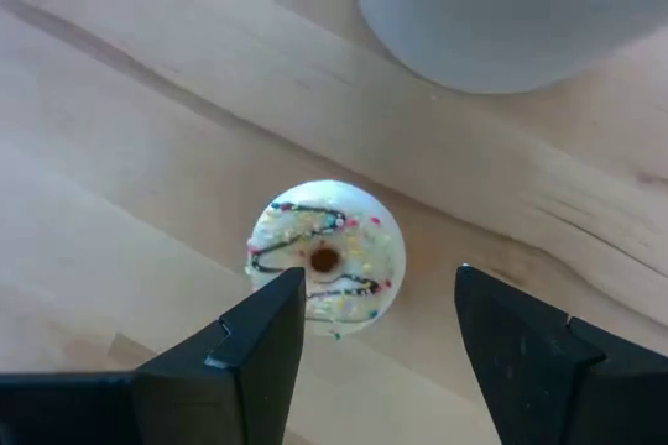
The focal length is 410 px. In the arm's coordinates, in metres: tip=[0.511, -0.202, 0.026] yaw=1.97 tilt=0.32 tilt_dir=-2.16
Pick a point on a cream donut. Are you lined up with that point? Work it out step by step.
Cream donut: pixel (325, 229)
Going straight down, the gripper lands at: (393, 283)
Offset right in the picture ≈ -0.020 m
Offset up in the picture ≈ 0.015 m
Picture right, in the arm's axes = (cos(yaw), sin(yaw)) = (cos(1.97), sin(1.97)) = (-0.389, 0.921)
Picture up, in the arm's axes = (-sin(yaw), cos(yaw)) = (-0.921, -0.389)
Move = offset right * picture right + offset up * picture up = -0.020 * (-0.389, 0.921) + 0.015 * (-0.921, -0.389) = (-0.006, -0.024) m
Goal = tip + move = (0.511, -0.202) + (-0.006, -0.024) = (0.505, -0.226) m
Distance to move = sqrt((-0.006)^2 + (-0.024)^2) = 0.025 m
Lined up (within 0.02 m)? 0.025 >= 0.02, so no
